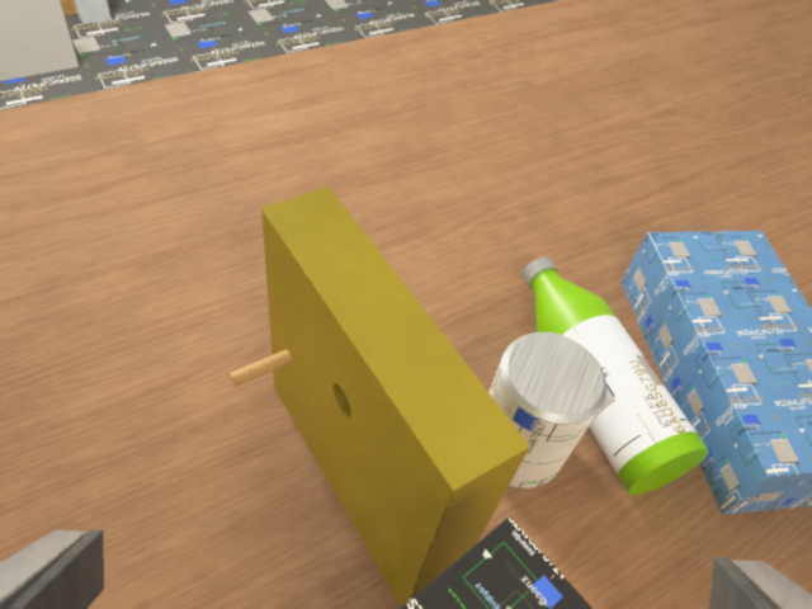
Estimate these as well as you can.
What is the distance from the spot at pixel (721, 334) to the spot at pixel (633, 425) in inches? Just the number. 5
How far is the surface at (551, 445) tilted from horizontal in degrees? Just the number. 90
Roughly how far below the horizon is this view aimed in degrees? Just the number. 51
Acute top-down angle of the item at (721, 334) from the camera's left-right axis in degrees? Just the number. 82
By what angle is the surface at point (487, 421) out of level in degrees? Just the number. 0
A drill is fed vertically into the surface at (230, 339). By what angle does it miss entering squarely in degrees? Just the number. 0
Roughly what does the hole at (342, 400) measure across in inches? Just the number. 1
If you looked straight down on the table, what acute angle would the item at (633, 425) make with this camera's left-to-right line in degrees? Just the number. 69
